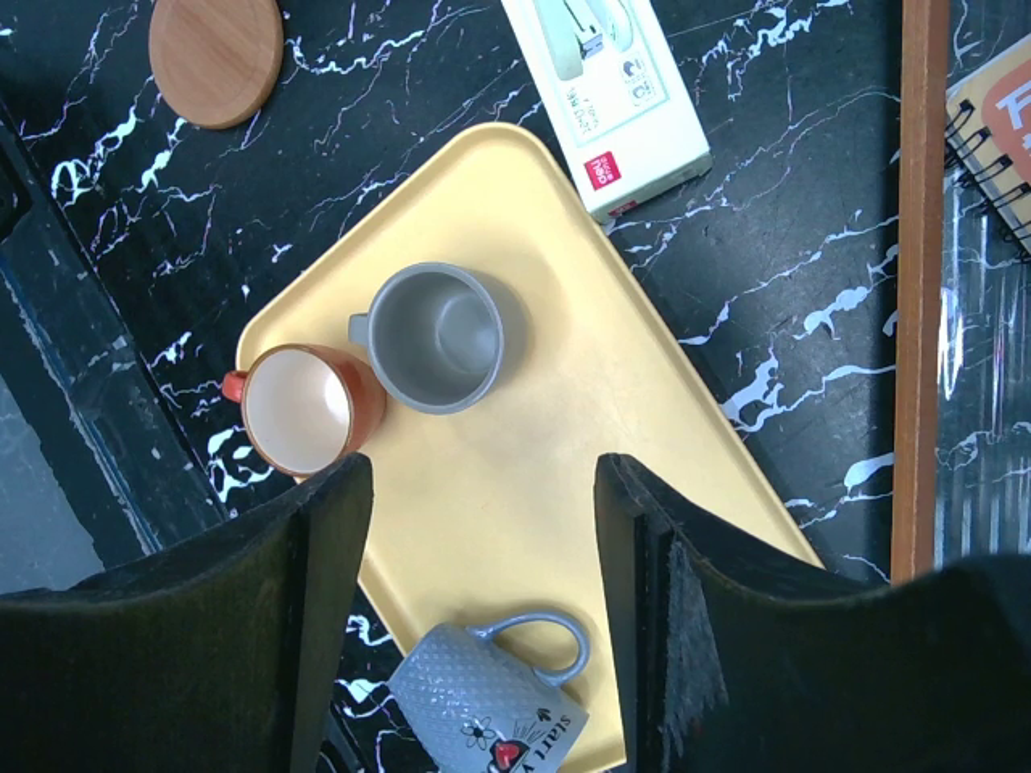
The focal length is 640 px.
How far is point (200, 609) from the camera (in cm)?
6.3
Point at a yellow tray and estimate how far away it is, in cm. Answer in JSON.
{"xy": [480, 535], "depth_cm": 34.1}
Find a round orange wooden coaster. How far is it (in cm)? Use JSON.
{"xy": [216, 49], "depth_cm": 34.7}
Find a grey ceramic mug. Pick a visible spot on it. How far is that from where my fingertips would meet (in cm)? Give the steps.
Where the fingertips would meet: at (482, 463), depth ≈ 14.9 cm
Grey ceramic mug: at (485, 712), depth ≈ 29.3 cm
Ahead = object depth − fingertip depth = 29.3 − 14.9 = 14.4 cm
Right of the fingertips ≈ -0.6 cm
Down from the fingertips ≈ 13.2 cm
Total distance = √(ahead² + right² + down²) = √(14.4² + (-0.6)² + 13.2²) = 19.5 cm
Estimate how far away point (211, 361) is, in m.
0.39
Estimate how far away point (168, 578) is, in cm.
7.2
